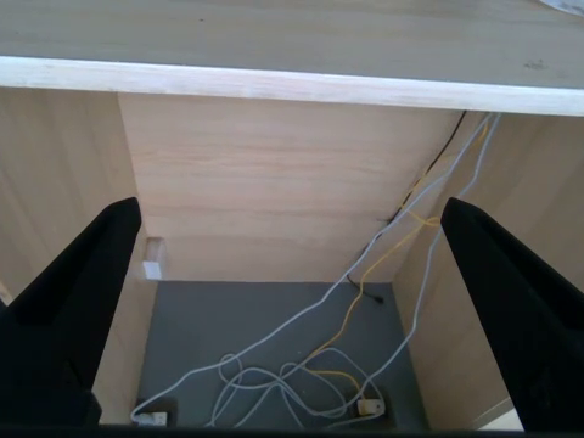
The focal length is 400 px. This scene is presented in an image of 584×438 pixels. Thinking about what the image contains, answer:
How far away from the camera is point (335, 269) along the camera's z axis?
1.24 meters

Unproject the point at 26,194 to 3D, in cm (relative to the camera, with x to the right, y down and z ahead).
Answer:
(-30.1, -2.8, 44.3)

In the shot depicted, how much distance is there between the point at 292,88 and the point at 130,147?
0.72 metres

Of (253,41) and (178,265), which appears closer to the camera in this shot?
(253,41)

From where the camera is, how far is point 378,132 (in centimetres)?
89.2

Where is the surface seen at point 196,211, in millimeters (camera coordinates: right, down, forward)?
(-240, -18, 1015)

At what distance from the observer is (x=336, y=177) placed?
3.202 feet

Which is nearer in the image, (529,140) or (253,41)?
(253,41)

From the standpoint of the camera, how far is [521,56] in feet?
0.92

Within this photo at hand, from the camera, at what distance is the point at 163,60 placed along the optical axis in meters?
0.22

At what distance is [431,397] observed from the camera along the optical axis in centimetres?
105.7

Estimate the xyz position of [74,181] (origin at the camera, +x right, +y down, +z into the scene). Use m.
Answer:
(-0.318, -0.054, 0.577)

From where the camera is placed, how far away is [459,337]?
94.9cm

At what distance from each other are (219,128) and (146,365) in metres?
0.66

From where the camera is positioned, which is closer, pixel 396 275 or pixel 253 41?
pixel 253 41

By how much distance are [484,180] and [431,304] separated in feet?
1.18

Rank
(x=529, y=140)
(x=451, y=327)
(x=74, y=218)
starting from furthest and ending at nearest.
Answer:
1. (x=451, y=327)
2. (x=529, y=140)
3. (x=74, y=218)

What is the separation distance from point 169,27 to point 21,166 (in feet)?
0.95

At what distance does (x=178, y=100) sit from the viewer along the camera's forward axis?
792 millimetres

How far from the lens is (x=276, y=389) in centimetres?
106.1

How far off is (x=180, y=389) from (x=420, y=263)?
72.1 centimetres

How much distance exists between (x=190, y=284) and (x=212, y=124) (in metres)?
0.57

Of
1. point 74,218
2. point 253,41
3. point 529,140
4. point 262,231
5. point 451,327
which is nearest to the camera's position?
point 253,41
